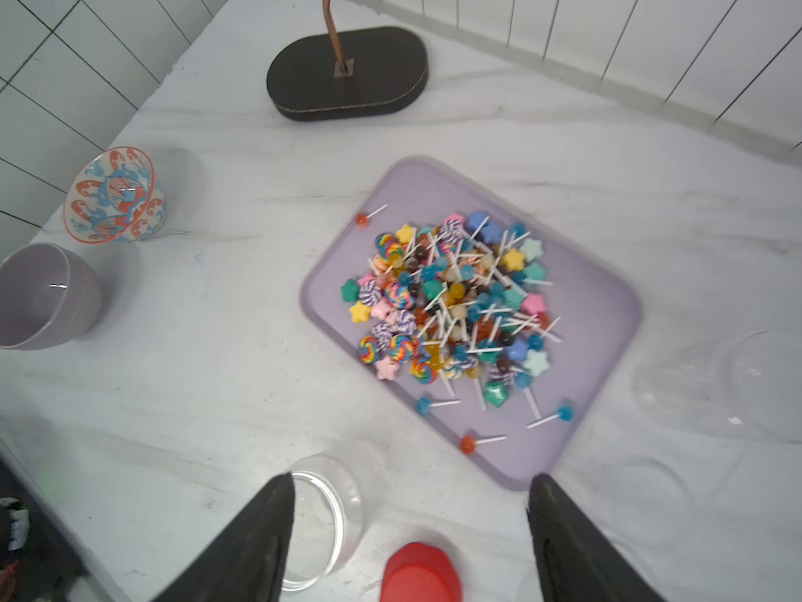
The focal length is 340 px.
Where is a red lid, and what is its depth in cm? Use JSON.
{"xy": [418, 573], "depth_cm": 27.9}
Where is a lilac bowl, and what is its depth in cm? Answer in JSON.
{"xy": [38, 297], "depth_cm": 40.8}
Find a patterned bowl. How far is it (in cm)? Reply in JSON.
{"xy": [115, 195], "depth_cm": 43.3}
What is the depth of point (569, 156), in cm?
38.6
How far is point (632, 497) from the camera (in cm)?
29.4
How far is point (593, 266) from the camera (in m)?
0.35
